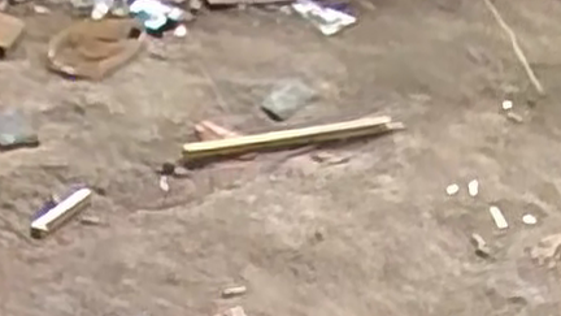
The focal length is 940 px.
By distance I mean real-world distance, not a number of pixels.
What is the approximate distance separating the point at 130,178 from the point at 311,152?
31.1cm

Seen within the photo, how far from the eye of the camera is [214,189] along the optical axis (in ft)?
5.01

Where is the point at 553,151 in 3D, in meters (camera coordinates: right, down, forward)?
(0.515, -0.014, 1.735)

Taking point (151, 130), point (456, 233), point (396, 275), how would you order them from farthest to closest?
point (151, 130) → point (456, 233) → point (396, 275)

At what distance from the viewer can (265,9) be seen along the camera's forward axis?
2198mm

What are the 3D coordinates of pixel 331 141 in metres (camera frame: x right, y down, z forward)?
(0.092, -0.030, 1.679)

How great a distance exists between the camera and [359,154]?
166.3cm

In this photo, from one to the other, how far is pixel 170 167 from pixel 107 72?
0.41 meters

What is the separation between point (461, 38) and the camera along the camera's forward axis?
2.13m

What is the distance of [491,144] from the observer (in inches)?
67.95

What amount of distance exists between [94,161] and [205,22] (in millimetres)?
608

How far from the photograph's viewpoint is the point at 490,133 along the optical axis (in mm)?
1787

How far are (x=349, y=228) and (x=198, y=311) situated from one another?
12.18 inches

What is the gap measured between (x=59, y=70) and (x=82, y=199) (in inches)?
19.58

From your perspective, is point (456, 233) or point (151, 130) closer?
point (456, 233)

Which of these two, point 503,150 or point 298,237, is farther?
point 503,150

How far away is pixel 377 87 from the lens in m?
1.97

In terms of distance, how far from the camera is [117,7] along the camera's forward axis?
2.10 metres

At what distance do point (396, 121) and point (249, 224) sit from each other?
51.8 centimetres

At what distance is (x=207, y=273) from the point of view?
52.58 inches

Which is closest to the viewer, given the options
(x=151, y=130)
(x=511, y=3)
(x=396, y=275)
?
(x=396, y=275)

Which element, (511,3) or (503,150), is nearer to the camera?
(503,150)

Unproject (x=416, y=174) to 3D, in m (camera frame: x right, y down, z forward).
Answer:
(0.237, 0.029, 1.632)
